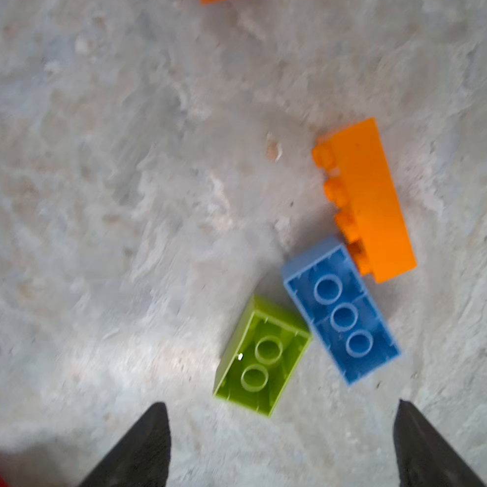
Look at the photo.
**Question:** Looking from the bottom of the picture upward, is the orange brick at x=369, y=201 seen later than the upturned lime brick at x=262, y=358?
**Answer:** Yes

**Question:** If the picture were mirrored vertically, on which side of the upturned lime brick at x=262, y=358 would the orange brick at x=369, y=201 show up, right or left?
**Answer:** Right

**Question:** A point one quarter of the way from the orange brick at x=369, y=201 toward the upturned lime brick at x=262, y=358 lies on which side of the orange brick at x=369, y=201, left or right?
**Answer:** Left

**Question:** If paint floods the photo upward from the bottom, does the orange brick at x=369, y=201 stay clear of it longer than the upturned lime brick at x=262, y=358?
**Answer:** Yes

